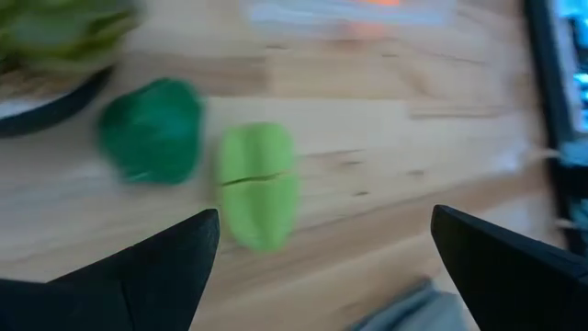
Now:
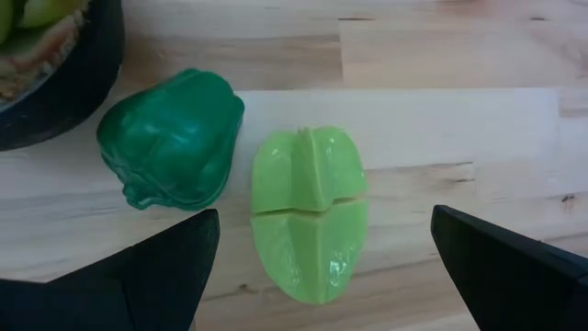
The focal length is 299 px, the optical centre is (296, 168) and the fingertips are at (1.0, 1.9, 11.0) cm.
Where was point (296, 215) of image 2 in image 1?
[254, 181]
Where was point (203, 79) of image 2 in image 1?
[177, 87]
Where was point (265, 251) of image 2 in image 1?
[232, 212]
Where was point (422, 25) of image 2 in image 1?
[320, 54]
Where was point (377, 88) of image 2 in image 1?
[295, 98]
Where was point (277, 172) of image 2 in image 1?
[238, 153]
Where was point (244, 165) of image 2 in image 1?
[207, 151]
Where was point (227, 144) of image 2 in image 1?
[195, 136]
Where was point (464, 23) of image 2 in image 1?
[346, 55]
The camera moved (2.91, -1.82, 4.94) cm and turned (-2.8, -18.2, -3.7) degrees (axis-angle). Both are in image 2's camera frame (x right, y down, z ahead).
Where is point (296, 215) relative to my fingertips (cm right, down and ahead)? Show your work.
Match in image 1: (254, 181)
Lens distortion: small
With the camera's turn undone = (254, 181) rotated by (2.8, 18.2, 3.7) degrees = (349, 167)
Disparity in x = 349 - 296 = 53 px
Pixels from centre = 349 - 296 = 53 px
Depth = (focal length × move right - pixels from centre × move ahead) / disparity = (299 × 2.91 - 53 × 4.94) / 53 = (870.09 - 261.82) / 53 = 608.27 / 53 = 11.5 cm
Right of the camera = (x - centre x) × depth / focal length = (296 - 296) × 11.5 / 299 = 0.0 cm
Down from the camera = (y - centre y) × depth / focal length = (215 - 168) × 11.5 / 299 = 1.8 cm
From the fingertips = (right, down, depth) - fingertips = (0.0, 1.8, 11.5) - (1.0, 1.9, 11.0) = (-1.0, -0.1, 0.5) cm
Between the fingers? maybe
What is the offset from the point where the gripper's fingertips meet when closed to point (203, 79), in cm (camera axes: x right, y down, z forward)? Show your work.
Match in image 1: (177, 87)
Lens distortion: small
With the camera's turn undone = (177, 87) rotated by (2.8, 18.2, 3.7) degrees = (282, 73)
Disparity in x = 282 - 203 = 79 px
Pixels from centre = 282 - 296 = -14 px
Depth = (focal length × move right - pixels from centre × move ahead) / disparity = (299 × 2.91 - (-14) × 4.94) / 79 = (870.09 - (-69.16)) / 79 = 939.25 / 79 = 11.9 cm
Right of the camera = (x - centre x) × depth / focal length = (203 - 296) × 11.9 / 299 = -3.7 cm
Down from the camera = (y - centre y) × depth / focal length = (79 - 168) × 11.9 / 299 = -3.5 cm
From the fingertips = (right, down, depth) - fingertips = (-3.7, -3.5, 11.9) - (1.0, 1.9, 11.0) = (-4.7, -5.4, 0.9) cm
Between the fingers? no
